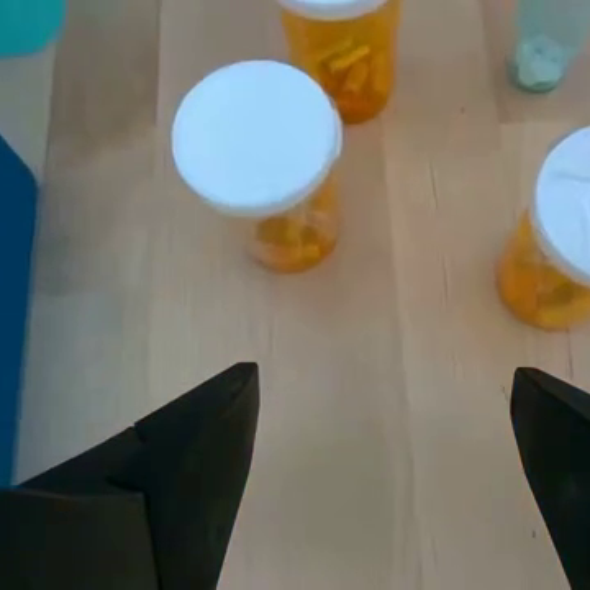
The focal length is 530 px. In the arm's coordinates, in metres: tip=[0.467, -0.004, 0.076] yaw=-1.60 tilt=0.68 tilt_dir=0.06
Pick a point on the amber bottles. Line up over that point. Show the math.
Amber bottles: at (256, 158)
Where the gripper would land: (385, 429)
Offset right in the picture ≈ -0.033 m
Offset up in the picture ≈ 0.067 m
Picture right, in the arm's axes = (cos(yaw), sin(yaw)) = (cos(-1.60), sin(-1.60)) = (-0.029, -1.000)
Picture up, in the arm's axes = (-sin(yaw), cos(yaw)) = (1.000, -0.029)
Move = offset right · picture right + offset up · picture up = -0.033 · (-0.029, -1.000) + 0.067 · (1.000, -0.029) = (0.068, 0.031) m
New position = tip + move = (0.467, -0.004) + (0.068, 0.031) = (0.535, 0.027) m
Length of the move = √(0.068² + 0.031²) = 0.075 m
Lined up already (within 0.02 m)? 0.075 ≥ 0.02, so no
